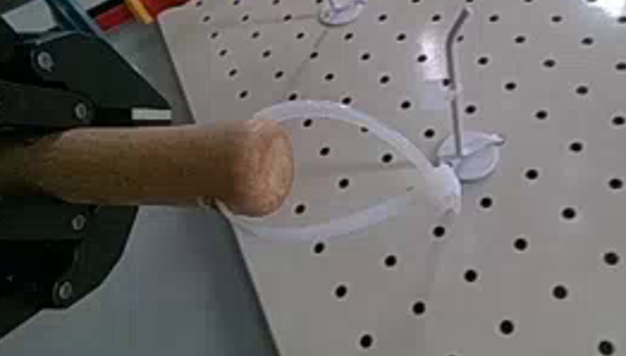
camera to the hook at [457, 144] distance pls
approx. 0.266 m
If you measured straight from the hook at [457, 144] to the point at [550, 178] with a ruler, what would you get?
approx. 0.051 m
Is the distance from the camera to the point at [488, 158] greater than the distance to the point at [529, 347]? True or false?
true
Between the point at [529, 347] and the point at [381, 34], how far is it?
approx. 0.232 m
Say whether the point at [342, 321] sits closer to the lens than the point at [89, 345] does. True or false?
true
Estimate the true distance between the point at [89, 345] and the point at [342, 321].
approx. 0.172 m
